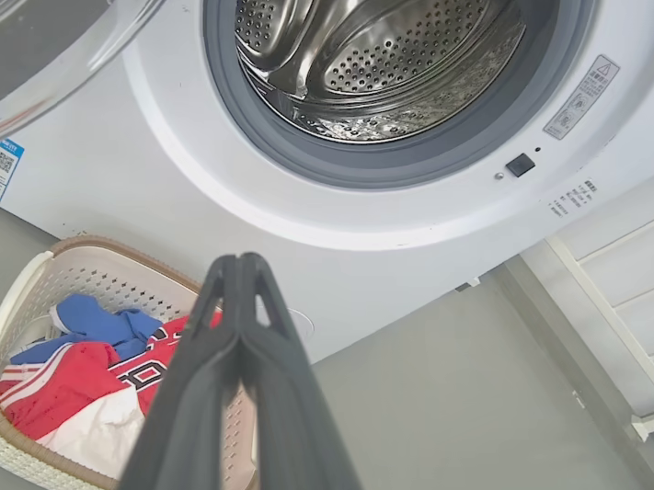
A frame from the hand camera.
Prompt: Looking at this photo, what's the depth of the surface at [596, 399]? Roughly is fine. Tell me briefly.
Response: Depth: 68 in.

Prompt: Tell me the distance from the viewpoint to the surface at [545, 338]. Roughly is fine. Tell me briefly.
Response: It's 70 in away.

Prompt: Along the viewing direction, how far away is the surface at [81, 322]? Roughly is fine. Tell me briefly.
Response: Around 19 in.

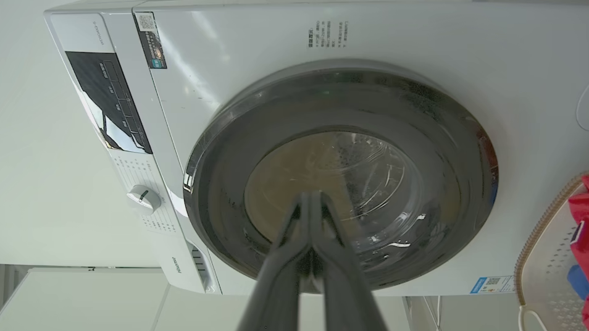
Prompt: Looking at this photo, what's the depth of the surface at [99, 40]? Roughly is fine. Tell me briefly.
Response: Depth: 15 in.

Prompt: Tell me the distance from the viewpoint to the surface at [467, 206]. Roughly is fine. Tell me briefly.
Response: It's 18 in away.

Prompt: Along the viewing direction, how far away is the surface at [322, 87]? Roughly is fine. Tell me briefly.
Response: Around 14 in.

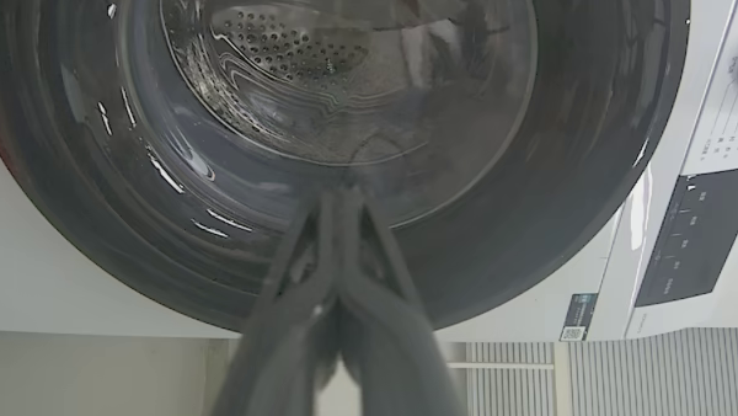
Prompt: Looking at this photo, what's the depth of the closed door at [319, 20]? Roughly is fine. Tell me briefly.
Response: Depth: 19 in.

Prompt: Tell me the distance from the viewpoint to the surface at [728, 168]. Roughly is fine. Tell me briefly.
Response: It's 21 in away.

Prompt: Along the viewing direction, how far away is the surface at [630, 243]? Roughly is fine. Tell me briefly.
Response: Around 22 in.

